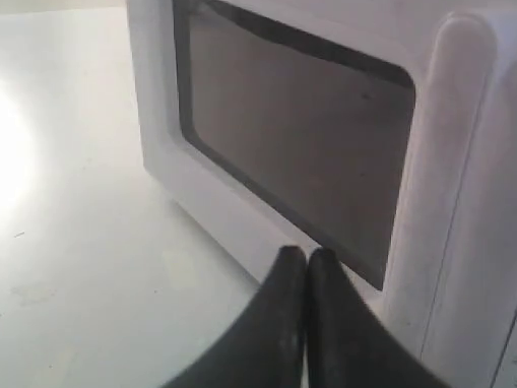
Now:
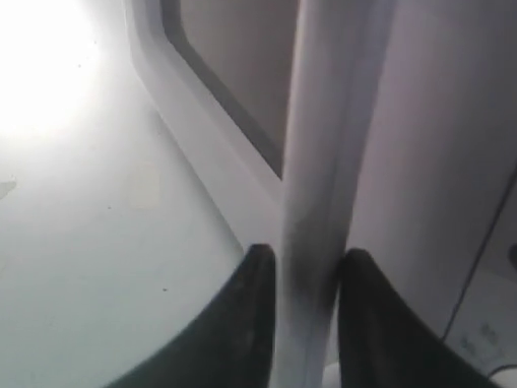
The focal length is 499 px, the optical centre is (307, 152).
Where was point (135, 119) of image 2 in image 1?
[138, 195]
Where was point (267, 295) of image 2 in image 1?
on the gripper
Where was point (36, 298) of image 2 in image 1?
[104, 353]
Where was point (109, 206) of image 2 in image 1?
[141, 271]
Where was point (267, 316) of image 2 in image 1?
on the gripper
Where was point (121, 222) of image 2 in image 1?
[156, 283]
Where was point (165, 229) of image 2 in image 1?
[196, 283]
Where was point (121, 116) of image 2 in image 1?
[125, 194]
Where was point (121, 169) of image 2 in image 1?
[140, 239]
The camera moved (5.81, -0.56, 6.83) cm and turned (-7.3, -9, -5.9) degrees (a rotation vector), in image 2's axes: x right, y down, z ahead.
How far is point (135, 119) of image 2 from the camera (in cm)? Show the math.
In image 1: (138, 195)
Lens distortion: small
Without the rotation = (138, 195) rotated by (7.3, 9, 5.9) degrees = (222, 118)
Parallax in x = 222 - 135 = 87 px
Pixels from centre = 222 - 307 = -85 px
Depth = (focal length * move right - pixels from centre * move ahead) / parallax = (499 * 5.81 - (-85) * 6.83) / 87 = (2899.19 - (-580.55)) / 87 = 3479.74 / 87 = 40.0 cm
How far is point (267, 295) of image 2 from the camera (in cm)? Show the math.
In image 1: it moves with the camera, so can't triangulate
Estimated depth ~ 9.6 cm
